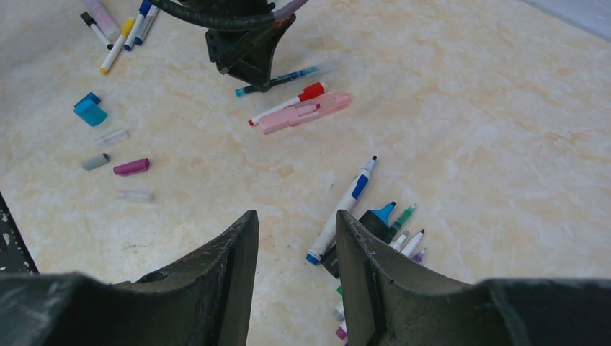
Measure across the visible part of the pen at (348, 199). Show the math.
Actual span ≈ 13.7 cm
Edge pixels: (310, 261), (376, 156)
Span in pixels = √((376 − 310)² + (261 − 156)²) = 124 px
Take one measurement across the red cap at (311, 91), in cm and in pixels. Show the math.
Actual span ≈ 3.8 cm
Edge pixels: (298, 97), (326, 86)
Span in pixels = √((326 − 298)² + (97 − 86)²) = 30 px
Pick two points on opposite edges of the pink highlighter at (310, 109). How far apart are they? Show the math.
Actual span ≈ 11.8 cm
Edge pixels: (260, 126), (350, 97)
Span in pixels = √((350 − 260)² + (126 − 97)²) = 95 px
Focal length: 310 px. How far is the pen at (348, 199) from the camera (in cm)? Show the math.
Depth = focal length × actual span / span in pixels = 310 × 13.7 / 124 = 34.2 cm
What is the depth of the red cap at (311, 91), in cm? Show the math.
Depth = focal length × actual span / span in pixels = 310 × 3.8 / 30 = 39.3 cm
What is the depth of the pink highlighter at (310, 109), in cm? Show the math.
Depth = focal length × actual span / span in pixels = 310 × 11.8 / 95 = 38.5 cm
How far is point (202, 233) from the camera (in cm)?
34.4
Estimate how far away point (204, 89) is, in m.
0.433
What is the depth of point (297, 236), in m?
0.333
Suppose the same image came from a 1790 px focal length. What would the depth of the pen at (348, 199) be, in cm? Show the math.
Depth = focal length × actual span / span in pixels = 1790 × 13.7 / 124 = 197.8 cm
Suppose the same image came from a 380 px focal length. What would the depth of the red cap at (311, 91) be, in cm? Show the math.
Depth = focal length × actual span / span in pixels = 380 × 3.8 / 30 = 48.1 cm
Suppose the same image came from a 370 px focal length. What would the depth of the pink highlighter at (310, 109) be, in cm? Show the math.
Depth = focal length × actual span / span in pixels = 370 × 11.8 / 95 = 46.0 cm
